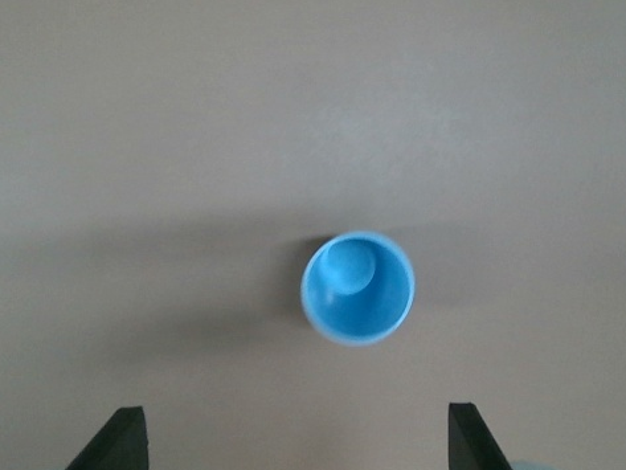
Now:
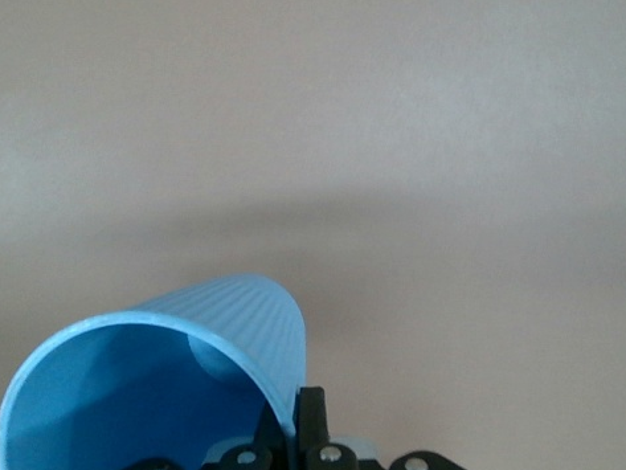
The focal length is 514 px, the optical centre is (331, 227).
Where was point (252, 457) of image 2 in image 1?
on the gripper
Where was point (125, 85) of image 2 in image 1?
[34, 118]
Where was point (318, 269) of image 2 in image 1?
[232, 303]
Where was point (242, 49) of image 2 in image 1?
[158, 88]
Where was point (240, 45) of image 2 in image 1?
[155, 84]
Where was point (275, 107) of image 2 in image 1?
[190, 145]
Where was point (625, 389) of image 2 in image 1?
[518, 411]
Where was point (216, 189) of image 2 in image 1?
[129, 225]
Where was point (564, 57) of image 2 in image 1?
[460, 107]
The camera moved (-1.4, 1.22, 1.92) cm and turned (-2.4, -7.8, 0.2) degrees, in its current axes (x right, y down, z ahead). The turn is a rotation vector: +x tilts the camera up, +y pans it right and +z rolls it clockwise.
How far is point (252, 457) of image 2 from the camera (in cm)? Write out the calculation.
In image 1: it moves with the camera, so can't triangulate
Estimated depth: about 11.6 cm
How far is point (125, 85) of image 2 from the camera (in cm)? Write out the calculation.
In image 1: (34, 118)
Lens distortion: small
Without the rotation = (34, 118) rotated by (2.4, 7.8, -0.2) degrees = (118, 104)
Disparity in y = 104 - 85 = 19 px
Pixels from centre = 104 - 227 = -123 px
Depth = (focal length * move down - pixels from centre * move ahead) / disparity = (514 * 1.22 - (-123) * 1.92) / 19 = (627.08 - (-236.16)) / 19 = 863.24 / 19 = 45.4 cm
